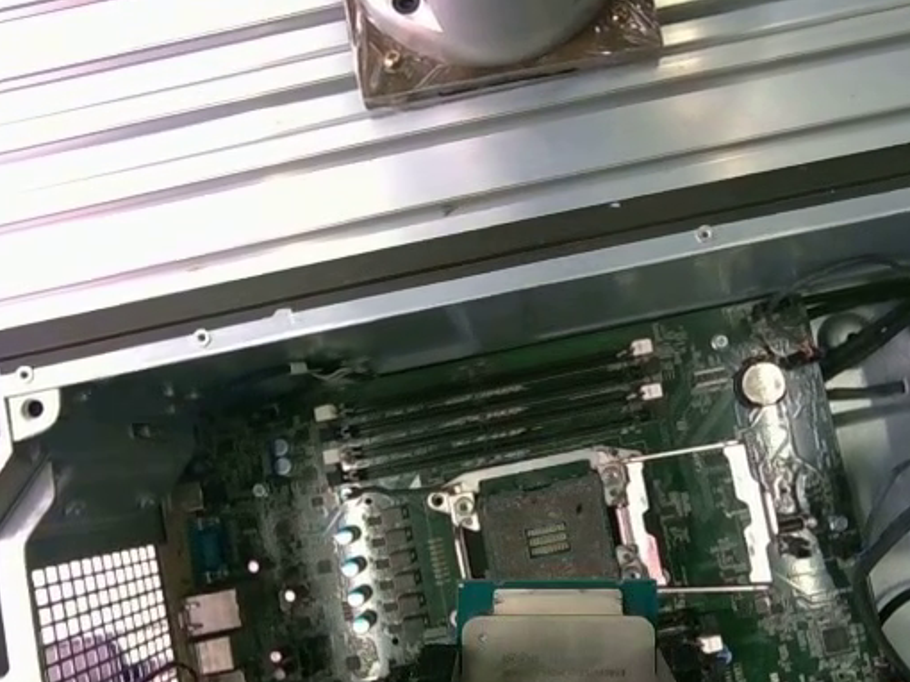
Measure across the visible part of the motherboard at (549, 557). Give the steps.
Actual size: about 29.9 cm
Edges: (191, 605), (851, 518)
Size in the image = sqrt((851 - 191)^2 + (605 - 518)^2) = 666 px
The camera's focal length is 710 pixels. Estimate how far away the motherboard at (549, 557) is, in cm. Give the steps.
Distance = focal length * actual size / size in the image = 710 * 29.9 / 666 = 31.9 cm
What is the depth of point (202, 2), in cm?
37.9
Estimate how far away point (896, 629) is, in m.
0.34
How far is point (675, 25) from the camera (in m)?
0.37
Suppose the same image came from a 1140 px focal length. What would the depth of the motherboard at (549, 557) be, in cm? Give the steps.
Distance = focal length * actual size / size in the image = 1140 * 29.9 / 666 = 51.2 cm
